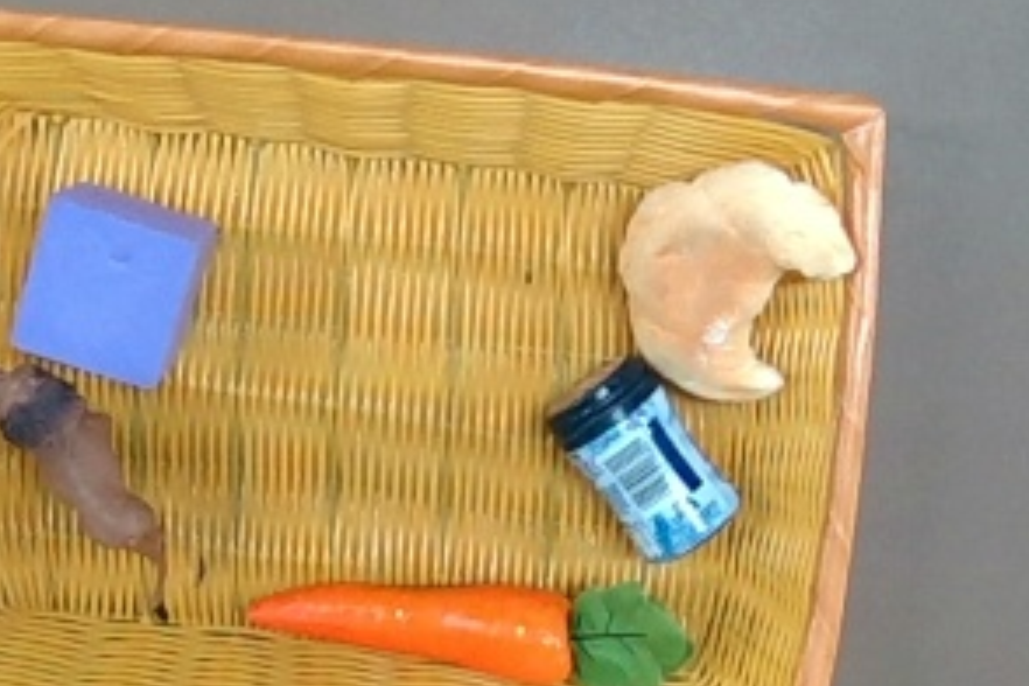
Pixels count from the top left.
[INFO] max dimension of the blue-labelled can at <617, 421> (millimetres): 80
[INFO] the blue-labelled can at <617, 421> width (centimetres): 4
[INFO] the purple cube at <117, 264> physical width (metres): 0.06
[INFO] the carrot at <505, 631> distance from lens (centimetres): 56
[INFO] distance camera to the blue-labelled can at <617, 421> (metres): 0.54
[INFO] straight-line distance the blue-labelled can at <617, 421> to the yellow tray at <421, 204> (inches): 5
